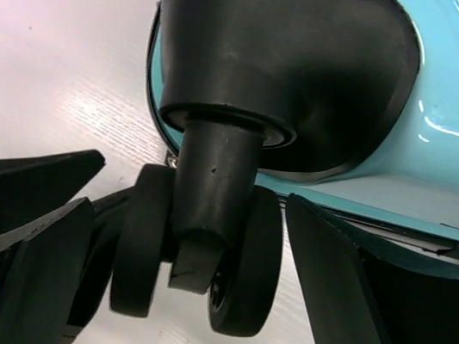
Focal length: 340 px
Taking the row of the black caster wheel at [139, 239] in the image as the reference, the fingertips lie above it.
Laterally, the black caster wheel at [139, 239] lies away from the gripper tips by 1.6 cm left.
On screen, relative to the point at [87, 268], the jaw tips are higher.
